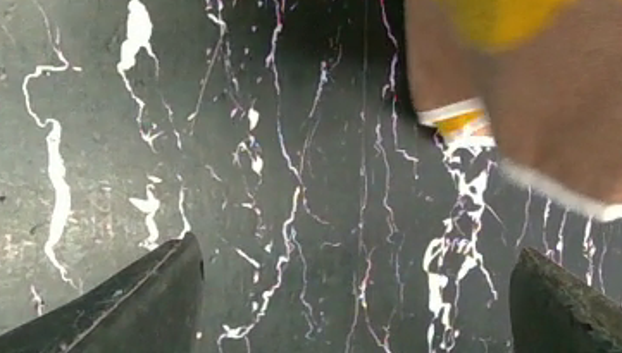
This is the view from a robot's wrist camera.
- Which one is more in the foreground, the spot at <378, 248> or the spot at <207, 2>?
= spot at <207, 2>
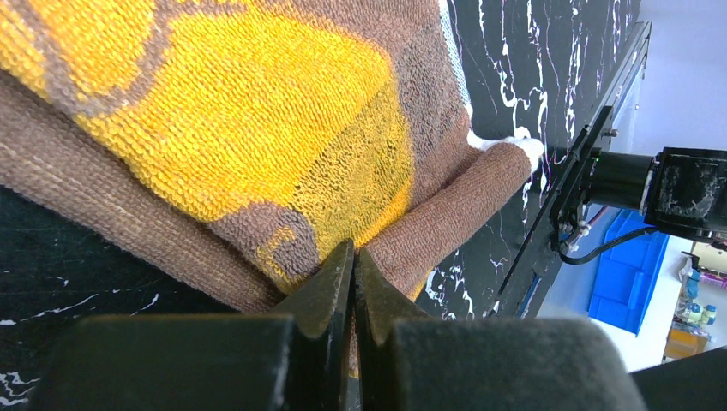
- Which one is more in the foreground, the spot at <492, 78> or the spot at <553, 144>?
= spot at <492, 78>
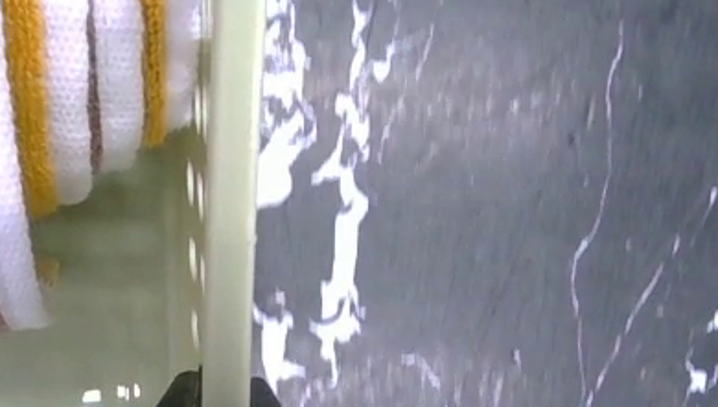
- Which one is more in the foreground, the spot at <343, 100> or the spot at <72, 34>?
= spot at <72, 34>
